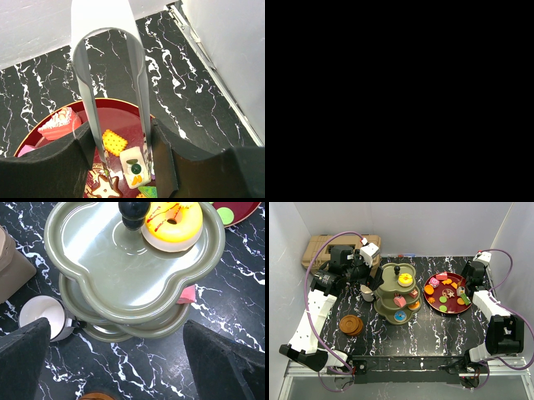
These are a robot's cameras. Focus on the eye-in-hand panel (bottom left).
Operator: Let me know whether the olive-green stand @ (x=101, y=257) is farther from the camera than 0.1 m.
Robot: yes
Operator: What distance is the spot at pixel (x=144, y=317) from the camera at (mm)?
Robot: 232 mm
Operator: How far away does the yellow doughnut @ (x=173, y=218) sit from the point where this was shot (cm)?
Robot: 24.2 cm
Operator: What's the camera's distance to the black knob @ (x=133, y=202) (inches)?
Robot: 7.4 in
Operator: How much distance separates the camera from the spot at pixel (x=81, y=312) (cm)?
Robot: 34.2 cm
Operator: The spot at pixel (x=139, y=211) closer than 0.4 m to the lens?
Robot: yes
